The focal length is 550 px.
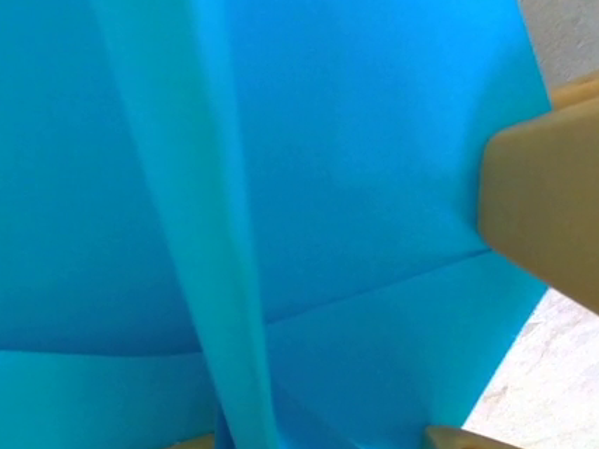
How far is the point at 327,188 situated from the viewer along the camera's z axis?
83 mm

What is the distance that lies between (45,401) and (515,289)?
0.251 feet

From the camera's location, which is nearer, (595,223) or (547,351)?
(595,223)

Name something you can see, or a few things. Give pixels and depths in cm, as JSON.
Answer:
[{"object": "folded blue paper", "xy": [341, 159], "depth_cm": 8.2}]

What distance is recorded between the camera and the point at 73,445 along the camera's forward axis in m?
0.084

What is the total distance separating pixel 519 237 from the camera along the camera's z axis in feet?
0.222

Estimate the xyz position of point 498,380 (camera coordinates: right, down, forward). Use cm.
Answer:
(5.3, 4.1, 14.0)

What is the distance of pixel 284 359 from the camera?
0.089m

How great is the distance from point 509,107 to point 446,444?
0.051m

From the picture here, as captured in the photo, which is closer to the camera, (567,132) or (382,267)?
(567,132)

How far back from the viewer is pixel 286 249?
0.281 feet

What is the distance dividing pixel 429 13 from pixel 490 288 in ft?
0.143

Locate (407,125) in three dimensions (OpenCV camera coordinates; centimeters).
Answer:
(1.6, -1.4, 8.0)

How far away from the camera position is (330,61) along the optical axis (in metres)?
0.077

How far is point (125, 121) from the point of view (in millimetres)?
78

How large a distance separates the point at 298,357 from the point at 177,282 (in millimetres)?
23

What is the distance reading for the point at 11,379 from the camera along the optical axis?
81mm
